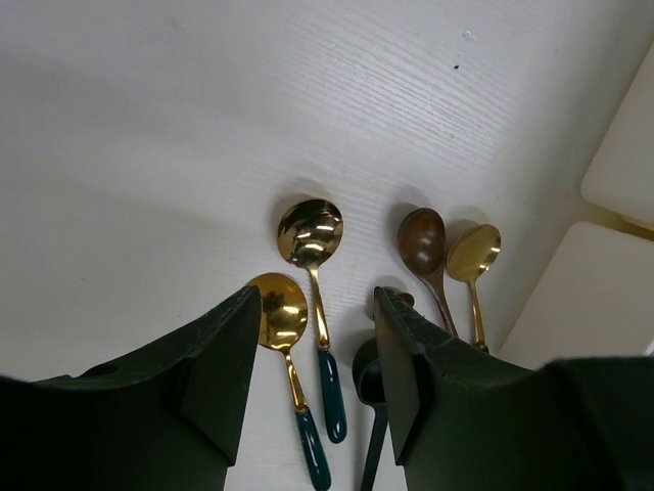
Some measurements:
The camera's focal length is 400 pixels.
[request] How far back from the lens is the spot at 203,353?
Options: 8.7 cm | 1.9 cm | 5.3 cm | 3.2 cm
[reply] 8.7 cm
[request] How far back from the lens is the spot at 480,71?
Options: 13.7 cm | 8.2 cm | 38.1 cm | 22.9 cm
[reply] 22.9 cm
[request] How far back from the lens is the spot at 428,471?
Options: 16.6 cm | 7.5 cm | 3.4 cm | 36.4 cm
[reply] 7.5 cm
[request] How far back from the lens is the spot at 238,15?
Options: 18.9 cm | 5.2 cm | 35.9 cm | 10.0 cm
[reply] 18.9 cm
